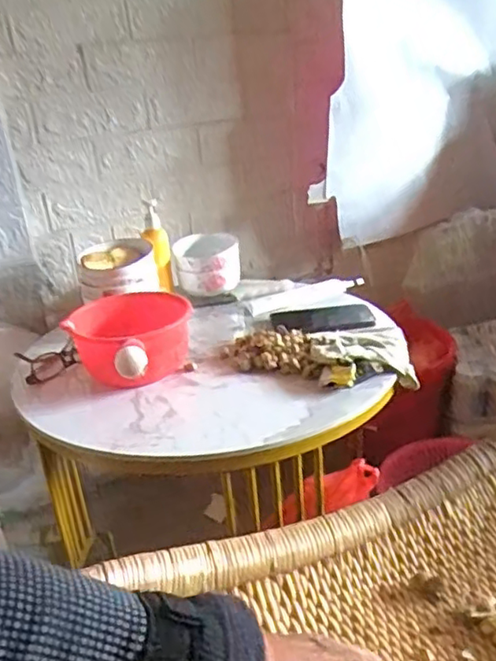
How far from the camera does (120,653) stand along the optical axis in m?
0.33

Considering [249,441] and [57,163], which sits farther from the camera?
[57,163]

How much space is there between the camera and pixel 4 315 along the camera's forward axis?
1.18 meters

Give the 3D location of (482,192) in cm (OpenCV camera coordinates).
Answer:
(54.6, -32.2, 146.9)

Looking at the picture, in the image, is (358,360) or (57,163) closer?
(358,360)

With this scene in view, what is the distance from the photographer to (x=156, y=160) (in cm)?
118.7

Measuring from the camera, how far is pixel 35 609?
0.33 metres

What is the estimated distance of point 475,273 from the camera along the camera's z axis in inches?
57.20

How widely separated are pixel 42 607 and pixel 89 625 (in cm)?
2.8

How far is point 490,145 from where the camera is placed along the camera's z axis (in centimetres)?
144.1

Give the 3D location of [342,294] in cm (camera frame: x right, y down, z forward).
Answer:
(17.5, -6.6, 115.2)

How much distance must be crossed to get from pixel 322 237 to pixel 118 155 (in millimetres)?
463

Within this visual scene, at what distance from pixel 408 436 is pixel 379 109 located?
0.68 meters

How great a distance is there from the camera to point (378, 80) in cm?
125.2

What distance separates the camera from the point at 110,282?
1.02m

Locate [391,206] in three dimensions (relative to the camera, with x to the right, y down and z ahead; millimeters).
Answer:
(312, -269, 1363)

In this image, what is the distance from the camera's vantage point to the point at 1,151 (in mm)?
998

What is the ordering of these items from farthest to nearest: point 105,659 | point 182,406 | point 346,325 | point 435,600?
1. point 346,325
2. point 182,406
3. point 435,600
4. point 105,659

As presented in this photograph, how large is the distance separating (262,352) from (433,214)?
2.462 ft

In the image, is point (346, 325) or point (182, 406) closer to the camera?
point (182, 406)

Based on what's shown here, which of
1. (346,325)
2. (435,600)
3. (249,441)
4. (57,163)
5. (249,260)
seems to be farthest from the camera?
(249,260)

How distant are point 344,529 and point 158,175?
30.89 inches

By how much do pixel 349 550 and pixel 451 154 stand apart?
105.7 centimetres
